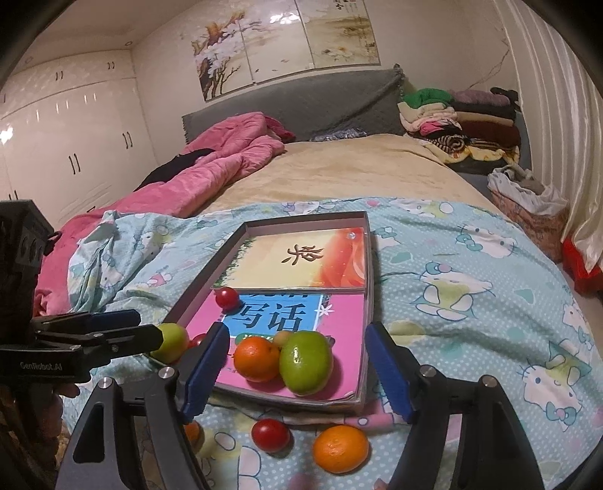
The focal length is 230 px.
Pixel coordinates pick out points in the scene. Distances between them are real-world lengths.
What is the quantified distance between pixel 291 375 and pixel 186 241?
1.385 ft

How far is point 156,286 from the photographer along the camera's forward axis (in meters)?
0.34

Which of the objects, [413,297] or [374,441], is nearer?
[374,441]

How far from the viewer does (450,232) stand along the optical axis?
1.022ft

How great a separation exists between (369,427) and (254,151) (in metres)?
1.31

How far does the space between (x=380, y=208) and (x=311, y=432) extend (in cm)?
38.7

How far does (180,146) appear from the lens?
217.8cm

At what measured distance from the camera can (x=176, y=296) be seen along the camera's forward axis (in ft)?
0.98

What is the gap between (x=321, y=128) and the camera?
1.72 m

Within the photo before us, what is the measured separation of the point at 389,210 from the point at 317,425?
14.75 inches

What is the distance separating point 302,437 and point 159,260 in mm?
439

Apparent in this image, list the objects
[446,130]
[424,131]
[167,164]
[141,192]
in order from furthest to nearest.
[167,164]
[424,131]
[446,130]
[141,192]

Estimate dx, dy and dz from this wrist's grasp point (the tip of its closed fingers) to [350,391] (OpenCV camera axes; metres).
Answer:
(0.038, 0.061, 0.025)

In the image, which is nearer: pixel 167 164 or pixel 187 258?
pixel 187 258

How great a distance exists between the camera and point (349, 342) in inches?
8.04

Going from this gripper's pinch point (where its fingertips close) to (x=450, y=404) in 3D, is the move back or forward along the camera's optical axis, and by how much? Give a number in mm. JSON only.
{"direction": "back", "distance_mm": 72}

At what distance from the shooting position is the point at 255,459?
5.22 inches

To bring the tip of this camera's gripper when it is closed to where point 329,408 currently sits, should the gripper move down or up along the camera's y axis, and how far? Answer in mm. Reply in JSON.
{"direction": "down", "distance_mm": 60}

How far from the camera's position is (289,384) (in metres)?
0.16

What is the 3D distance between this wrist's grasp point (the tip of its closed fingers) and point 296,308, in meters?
0.13

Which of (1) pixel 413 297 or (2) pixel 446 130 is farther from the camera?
(2) pixel 446 130

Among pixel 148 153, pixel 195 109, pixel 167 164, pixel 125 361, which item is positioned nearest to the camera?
pixel 125 361

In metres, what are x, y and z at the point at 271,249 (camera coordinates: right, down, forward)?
(-0.043, -0.022, 0.357)

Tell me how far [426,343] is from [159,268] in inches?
18.01

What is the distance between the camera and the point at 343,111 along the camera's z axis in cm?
159.8

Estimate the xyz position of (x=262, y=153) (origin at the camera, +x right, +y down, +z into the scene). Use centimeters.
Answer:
(-20.1, -60.5, 115.8)

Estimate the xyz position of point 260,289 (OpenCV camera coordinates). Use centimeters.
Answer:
(-4.8, 3.2, 28.7)
